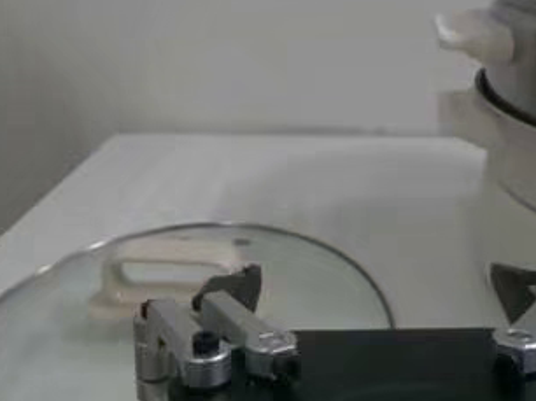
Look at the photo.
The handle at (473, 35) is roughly 1.8 inches across.
